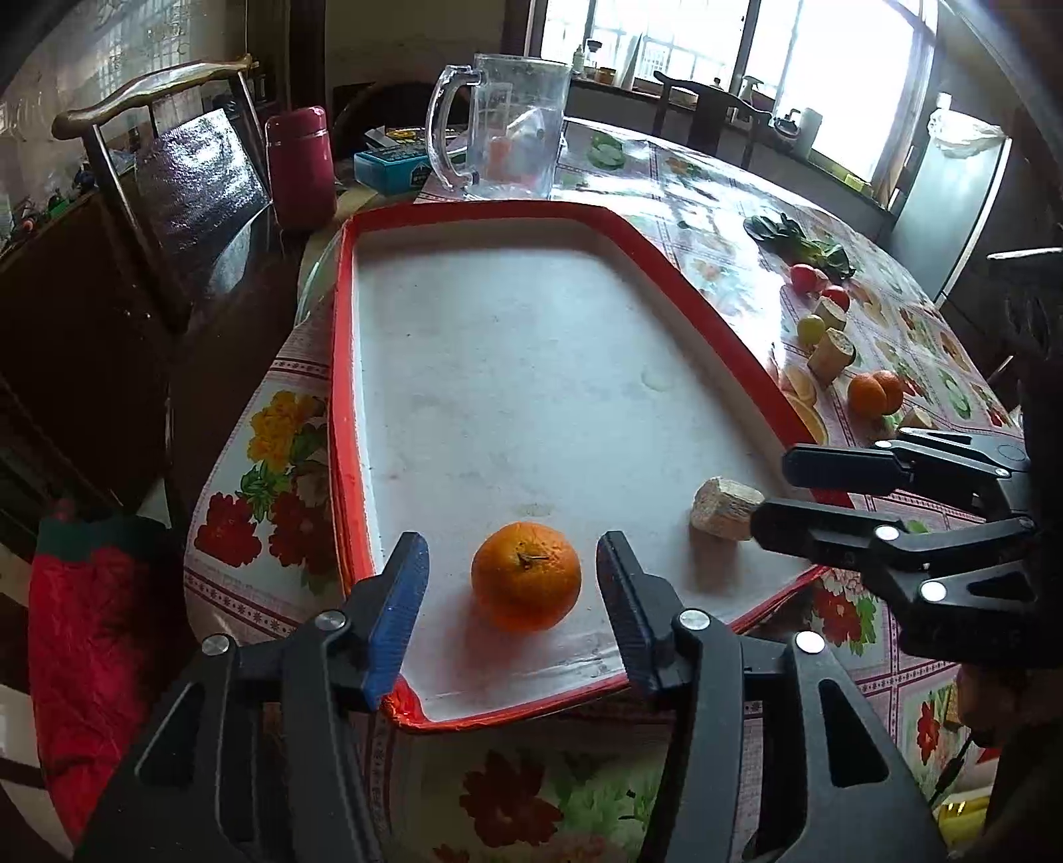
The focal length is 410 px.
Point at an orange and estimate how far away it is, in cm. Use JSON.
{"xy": [525, 574], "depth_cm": 11.3}
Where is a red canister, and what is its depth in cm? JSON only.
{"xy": [301, 166], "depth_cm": 30.0}
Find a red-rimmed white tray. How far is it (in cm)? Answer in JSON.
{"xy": [531, 214], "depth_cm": 28.5}
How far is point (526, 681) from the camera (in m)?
0.12
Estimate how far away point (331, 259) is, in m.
0.27
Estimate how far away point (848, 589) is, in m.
0.14
